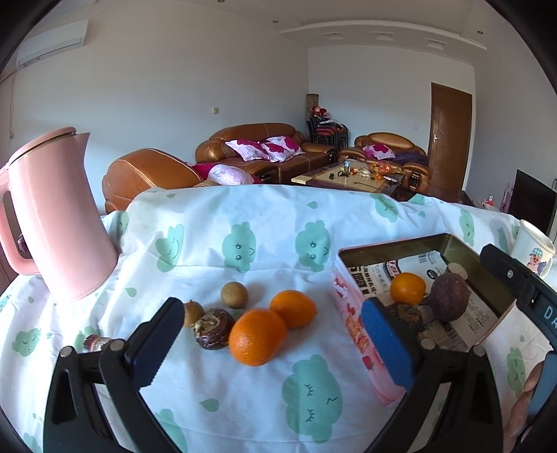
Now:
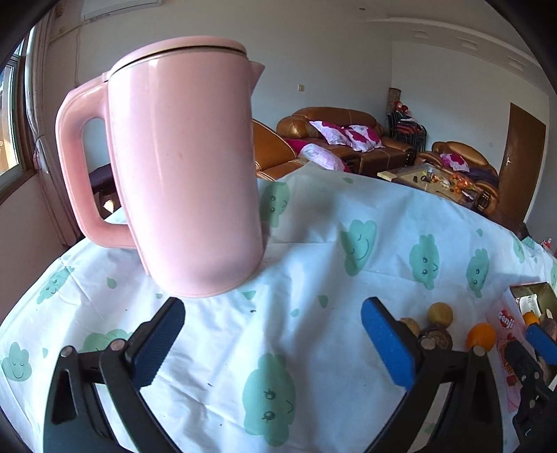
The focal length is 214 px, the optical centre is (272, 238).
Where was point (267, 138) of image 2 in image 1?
[173, 167]
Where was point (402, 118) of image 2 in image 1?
[321, 121]
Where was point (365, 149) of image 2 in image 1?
[282, 158]
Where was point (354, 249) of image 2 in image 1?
[170, 250]
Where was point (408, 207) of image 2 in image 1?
[221, 204]
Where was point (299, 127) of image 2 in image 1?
[216, 150]
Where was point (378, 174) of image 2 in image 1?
[293, 180]
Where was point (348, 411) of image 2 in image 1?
hidden
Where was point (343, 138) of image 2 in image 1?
[259, 152]
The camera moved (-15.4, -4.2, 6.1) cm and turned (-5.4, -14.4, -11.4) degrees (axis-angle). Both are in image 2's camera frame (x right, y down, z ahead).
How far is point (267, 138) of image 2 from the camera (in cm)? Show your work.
Same point in image 1: (173, 167)
Lens distortion: too large to triangulate
Estimated depth ≈ 101.2 cm
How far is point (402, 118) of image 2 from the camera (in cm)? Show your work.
Same point in image 1: (321, 121)
Lens distortion: too large to triangulate
Estimated depth ≈ 289.5 cm
